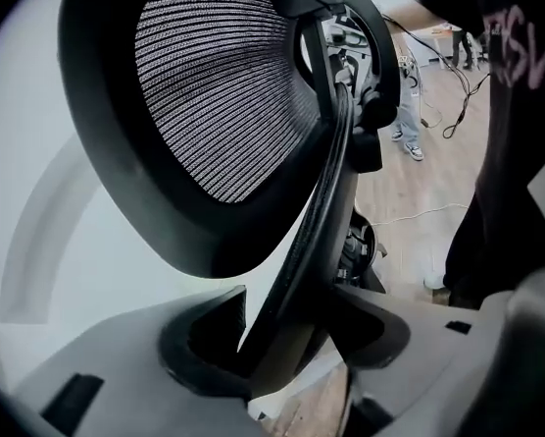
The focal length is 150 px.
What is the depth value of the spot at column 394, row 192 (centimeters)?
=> 98.4 cm.
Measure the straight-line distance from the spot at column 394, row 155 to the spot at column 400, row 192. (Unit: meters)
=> 0.501 m.
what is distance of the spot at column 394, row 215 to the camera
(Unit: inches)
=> 35.9 in.
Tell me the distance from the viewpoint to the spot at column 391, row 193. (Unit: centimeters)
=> 99.8 cm.
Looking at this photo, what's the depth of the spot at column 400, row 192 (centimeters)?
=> 94.8 cm.
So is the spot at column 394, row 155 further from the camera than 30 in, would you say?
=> Yes.
